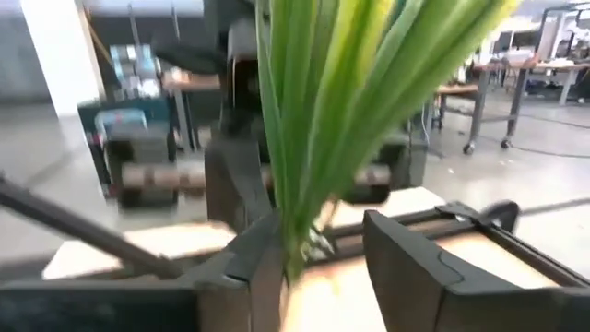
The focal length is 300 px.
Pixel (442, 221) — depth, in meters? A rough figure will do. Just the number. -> 0.55
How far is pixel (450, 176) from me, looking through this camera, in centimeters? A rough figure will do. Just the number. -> 273
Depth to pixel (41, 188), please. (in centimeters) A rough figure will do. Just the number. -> 262
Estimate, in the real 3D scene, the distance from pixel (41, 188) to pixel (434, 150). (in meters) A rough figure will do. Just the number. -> 3.93
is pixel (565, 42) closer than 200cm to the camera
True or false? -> False
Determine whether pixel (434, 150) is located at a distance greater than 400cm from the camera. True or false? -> False
